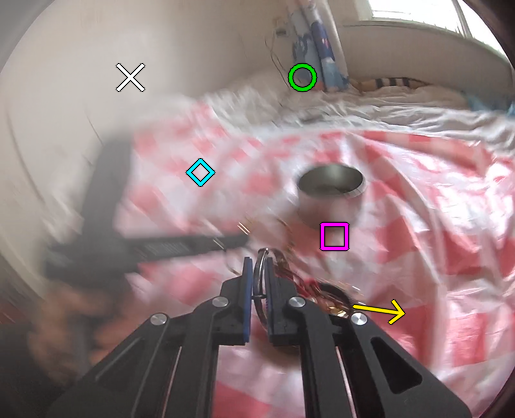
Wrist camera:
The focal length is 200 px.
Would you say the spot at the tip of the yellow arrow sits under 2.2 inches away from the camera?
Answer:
no
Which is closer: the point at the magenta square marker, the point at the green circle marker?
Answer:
the point at the magenta square marker
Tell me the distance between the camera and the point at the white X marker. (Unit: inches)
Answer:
20.8 inches
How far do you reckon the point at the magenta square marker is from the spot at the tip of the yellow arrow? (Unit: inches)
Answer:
4.8 inches
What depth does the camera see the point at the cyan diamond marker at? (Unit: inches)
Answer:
17.1 inches
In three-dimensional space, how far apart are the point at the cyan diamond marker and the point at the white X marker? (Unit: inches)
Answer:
24.2 inches
